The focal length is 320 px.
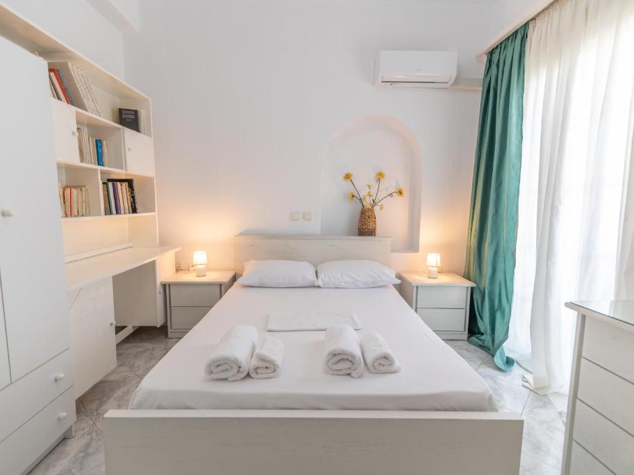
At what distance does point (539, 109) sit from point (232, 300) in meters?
2.47

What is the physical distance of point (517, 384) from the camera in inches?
82.0

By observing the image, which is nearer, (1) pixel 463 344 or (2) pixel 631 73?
(2) pixel 631 73

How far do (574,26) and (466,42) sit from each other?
1.06 meters

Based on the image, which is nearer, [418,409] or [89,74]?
[418,409]

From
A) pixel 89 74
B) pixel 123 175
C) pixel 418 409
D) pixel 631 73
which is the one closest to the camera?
pixel 418 409

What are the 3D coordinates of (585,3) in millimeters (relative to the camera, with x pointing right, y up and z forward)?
(1452, 1270, 1754)

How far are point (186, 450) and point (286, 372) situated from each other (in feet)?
1.39

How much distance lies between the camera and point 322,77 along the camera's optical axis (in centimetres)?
276

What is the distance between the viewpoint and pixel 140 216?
2.68m

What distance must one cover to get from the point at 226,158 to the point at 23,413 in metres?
2.13

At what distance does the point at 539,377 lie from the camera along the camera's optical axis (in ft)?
6.54

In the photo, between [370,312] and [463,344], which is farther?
[463,344]

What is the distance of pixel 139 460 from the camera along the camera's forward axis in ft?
3.49

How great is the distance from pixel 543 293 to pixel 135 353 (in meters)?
2.86

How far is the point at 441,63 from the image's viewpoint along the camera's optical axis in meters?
2.56

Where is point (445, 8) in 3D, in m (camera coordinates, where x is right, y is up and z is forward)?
(1.08, 1.93, 2.70)

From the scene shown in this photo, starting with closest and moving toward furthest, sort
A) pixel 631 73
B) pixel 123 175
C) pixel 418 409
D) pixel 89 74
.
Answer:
pixel 418 409 < pixel 631 73 < pixel 89 74 < pixel 123 175

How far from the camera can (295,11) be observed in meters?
2.67

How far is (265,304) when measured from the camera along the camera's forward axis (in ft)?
6.88

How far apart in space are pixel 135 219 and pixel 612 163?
3.22 metres

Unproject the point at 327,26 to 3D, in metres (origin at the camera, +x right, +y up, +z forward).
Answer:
(0.08, 1.79, 2.70)

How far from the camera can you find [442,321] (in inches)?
105
